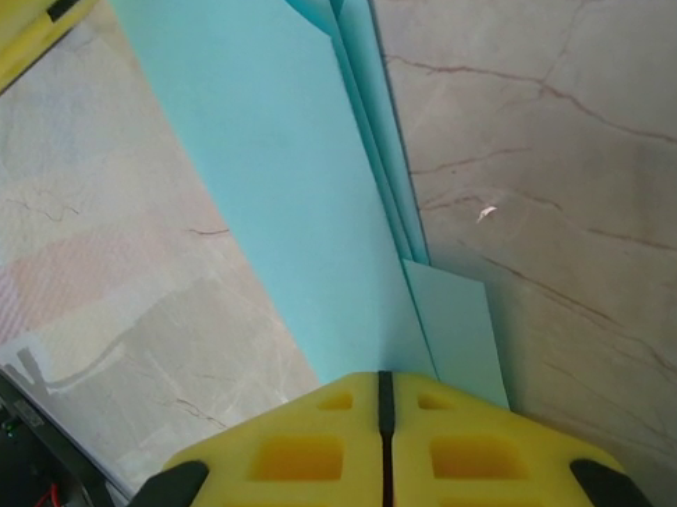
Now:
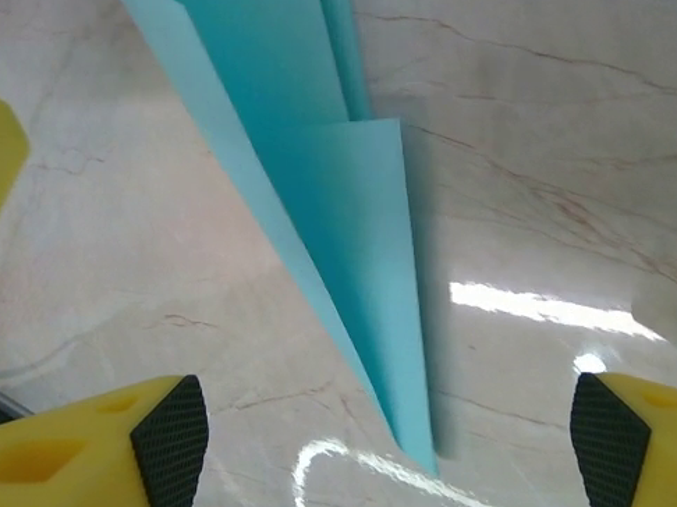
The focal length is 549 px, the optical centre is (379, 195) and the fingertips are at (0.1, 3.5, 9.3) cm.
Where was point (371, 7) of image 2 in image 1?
[407, 47]
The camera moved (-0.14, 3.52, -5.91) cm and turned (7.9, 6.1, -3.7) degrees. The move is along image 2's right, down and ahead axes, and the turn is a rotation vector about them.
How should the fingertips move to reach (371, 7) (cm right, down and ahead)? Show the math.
Match in image 1: (407, 47)
Lens distortion: small
Corrected for the turn = (407, 47) rotated by (-7.9, -6.1, 3.7) degrees = (355, 126)
Parallax in y = 126 - 7 = 119 px
Pixels from centre = 126 - 195 = -69 px
Depth = (focal length * move down - pixels from centre * move ahead) / parallax = (549 * 3.52 - (-69) * (-5.91)) / 119 = (1932.48 - 407.79) / 119 = 1524.69 / 119 = 12.8 cm
Right of the camera = (x - centre x) * depth / focal length = (371 - 379) * 12.8 / 549 = -0.2 cm
Down from the camera = (y - centre y) * depth / focal length = (7 - 195) * 12.8 / 549 = -4.4 cm
From the fingertips = (right, down, depth) - fingertips = (-0.2, -4.4, 12.8) - (0.1, 3.5, 9.3) = (-0.3, -7.9, 3.5) cm
Between the fingers? no
